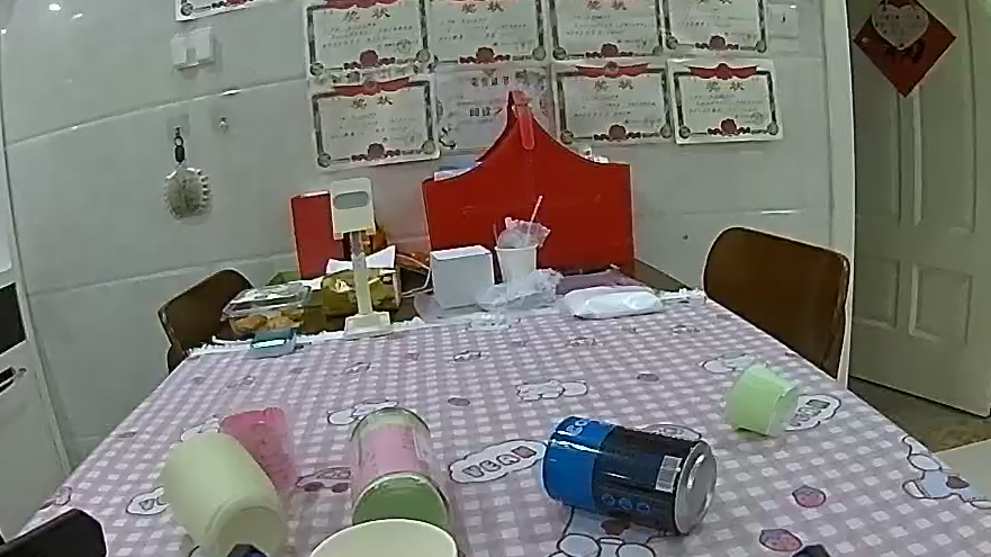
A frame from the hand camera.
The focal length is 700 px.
Input: Need the farther of the can near [600, 467] and the green cup near [763, 396] from the camera.
Output: the green cup
Input: Width of the can near [600, 467] please. Say it as you would aloud.
Output: six centimetres
Input: In the real world, how long is the can near [600, 467]? Say it as you would aloud.
Output: twelve centimetres
